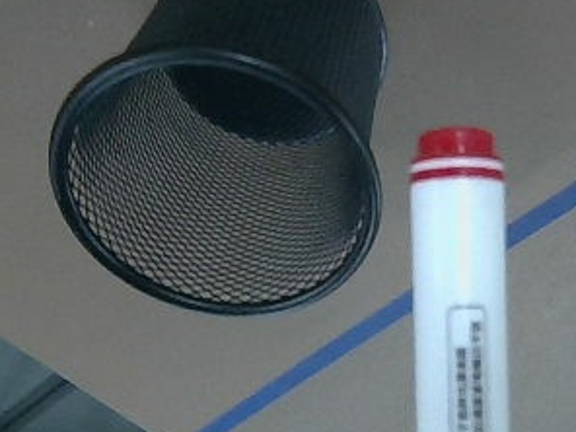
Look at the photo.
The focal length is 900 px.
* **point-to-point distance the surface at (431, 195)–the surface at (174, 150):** 19 centimetres
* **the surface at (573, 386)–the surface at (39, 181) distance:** 26 centimetres
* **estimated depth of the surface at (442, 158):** 13 centimetres
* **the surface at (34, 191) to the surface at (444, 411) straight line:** 31 centimetres
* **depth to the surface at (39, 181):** 39 centimetres
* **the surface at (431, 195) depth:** 13 centimetres
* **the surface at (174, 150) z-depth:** 30 centimetres
